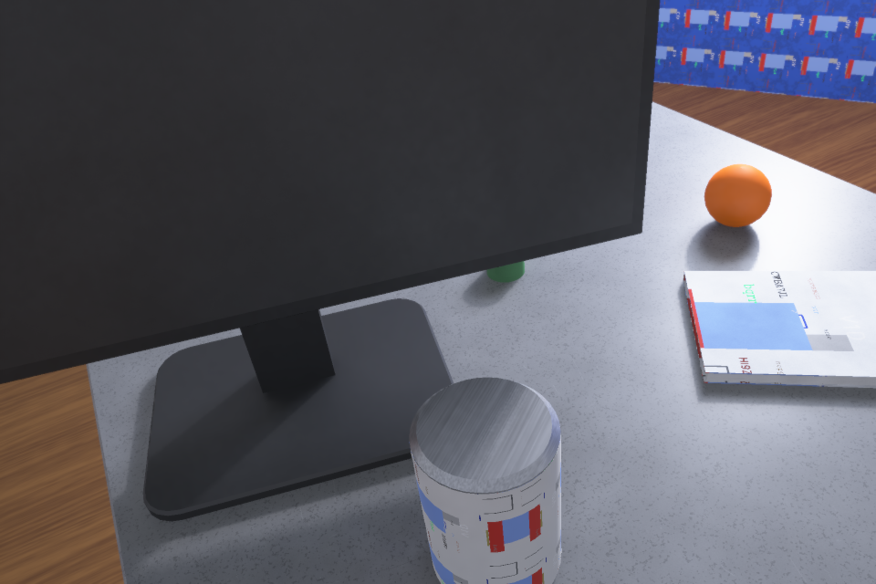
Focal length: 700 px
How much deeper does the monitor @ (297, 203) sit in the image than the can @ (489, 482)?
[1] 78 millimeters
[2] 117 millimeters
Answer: [2]
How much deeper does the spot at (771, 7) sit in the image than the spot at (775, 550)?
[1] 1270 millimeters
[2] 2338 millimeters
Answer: [2]
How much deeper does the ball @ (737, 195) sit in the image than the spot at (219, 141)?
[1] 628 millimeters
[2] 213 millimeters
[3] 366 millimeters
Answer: [2]
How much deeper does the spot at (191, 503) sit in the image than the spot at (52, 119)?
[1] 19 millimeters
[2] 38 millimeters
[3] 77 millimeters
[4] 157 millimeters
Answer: [3]
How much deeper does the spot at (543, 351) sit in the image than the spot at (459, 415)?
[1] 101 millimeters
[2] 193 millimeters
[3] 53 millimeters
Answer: [2]
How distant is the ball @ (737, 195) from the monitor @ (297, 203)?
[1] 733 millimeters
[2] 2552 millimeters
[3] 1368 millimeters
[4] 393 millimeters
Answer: [4]
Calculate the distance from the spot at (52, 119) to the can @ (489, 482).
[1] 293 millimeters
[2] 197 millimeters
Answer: [1]
